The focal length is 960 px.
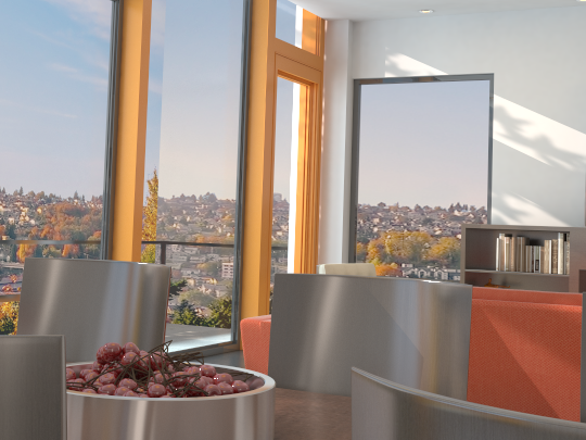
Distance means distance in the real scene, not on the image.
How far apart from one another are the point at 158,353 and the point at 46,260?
1.05 meters

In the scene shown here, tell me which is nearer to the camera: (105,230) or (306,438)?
(306,438)

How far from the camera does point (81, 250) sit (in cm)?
639

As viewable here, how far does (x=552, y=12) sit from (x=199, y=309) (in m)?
4.17

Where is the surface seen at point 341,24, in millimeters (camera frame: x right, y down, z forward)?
(480, -1941, 9503)

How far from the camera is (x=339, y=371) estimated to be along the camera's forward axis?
7.57ft

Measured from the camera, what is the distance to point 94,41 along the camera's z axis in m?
6.43

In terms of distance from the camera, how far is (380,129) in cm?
953

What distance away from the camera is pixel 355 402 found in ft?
2.55

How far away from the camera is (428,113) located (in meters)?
9.33

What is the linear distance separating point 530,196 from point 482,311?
16.3ft

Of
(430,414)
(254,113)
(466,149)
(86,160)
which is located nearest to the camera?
(430,414)

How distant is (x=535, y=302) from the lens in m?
4.08

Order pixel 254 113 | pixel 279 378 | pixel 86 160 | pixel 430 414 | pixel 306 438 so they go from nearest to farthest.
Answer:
pixel 430 414 < pixel 306 438 < pixel 279 378 < pixel 86 160 < pixel 254 113

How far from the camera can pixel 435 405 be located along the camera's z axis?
66 centimetres

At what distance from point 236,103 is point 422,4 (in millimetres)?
1996

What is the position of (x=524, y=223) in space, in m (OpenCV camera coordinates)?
(2.09, 0.02, 8.86)

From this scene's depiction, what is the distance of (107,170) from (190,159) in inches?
44.5

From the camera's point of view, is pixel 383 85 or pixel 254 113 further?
pixel 383 85

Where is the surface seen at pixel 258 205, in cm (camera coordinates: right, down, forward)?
(-30, -12, 838)

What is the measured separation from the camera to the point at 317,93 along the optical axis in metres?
9.42

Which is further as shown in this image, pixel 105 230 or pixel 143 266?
pixel 105 230

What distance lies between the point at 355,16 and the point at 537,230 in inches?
105
